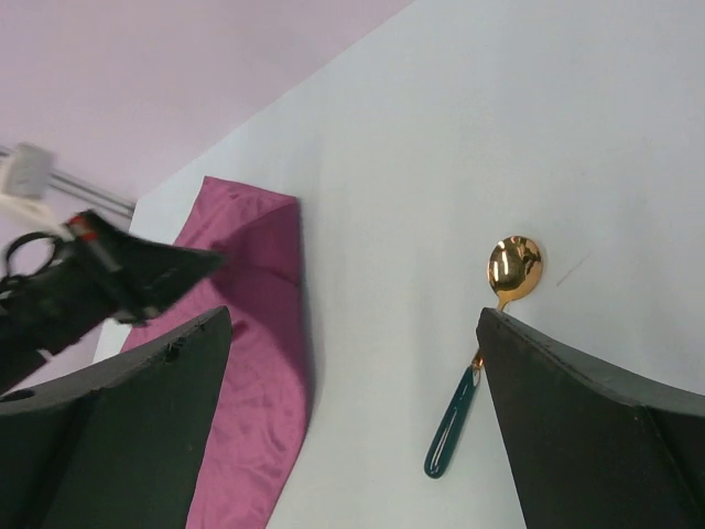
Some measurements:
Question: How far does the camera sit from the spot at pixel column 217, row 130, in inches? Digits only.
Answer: 29.0

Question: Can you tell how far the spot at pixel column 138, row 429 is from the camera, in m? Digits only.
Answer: 0.087

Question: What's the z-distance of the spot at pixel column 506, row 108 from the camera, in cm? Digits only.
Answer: 37.6

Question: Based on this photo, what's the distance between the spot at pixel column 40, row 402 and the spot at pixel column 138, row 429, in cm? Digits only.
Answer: 2.3

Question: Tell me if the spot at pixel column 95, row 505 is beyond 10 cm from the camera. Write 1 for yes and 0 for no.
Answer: 0

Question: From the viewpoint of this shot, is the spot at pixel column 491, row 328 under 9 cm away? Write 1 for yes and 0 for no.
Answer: 0

